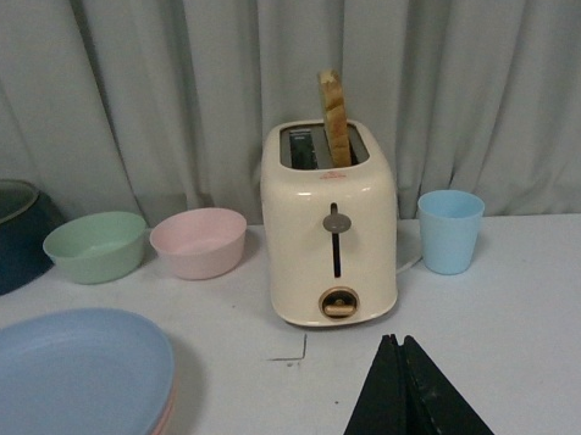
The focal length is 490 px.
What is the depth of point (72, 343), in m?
0.484
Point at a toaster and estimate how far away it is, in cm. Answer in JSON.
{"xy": [328, 217], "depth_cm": 41.9}
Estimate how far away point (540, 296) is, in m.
0.548
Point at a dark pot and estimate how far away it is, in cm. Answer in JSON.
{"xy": [0, 223], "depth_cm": 55.8}
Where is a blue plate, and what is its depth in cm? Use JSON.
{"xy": [57, 395], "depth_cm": 43.1}
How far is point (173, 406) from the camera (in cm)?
42.3
